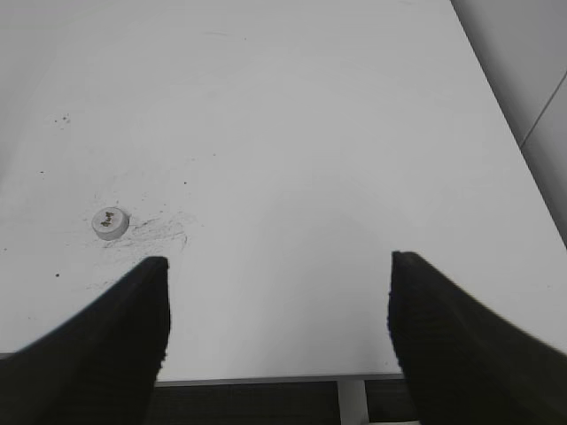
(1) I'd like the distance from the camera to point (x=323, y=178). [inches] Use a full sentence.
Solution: Point (x=323, y=178) appears at a camera distance of 17.1 inches.
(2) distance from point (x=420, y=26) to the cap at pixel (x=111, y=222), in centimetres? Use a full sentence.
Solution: Going straight from point (x=420, y=26) to the cap at pixel (x=111, y=222) covers 45.8 centimetres.
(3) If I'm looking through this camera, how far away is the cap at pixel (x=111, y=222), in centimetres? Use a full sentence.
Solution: Looking through the camera, the cap at pixel (x=111, y=222) is about 39.5 centimetres away.
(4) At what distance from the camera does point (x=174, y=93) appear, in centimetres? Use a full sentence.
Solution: Point (x=174, y=93) appears at a camera distance of 51.1 centimetres.
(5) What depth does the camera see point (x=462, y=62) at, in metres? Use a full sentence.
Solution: Point (x=462, y=62) is at a depth of 0.536 metres.
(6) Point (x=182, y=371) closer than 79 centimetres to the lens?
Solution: yes
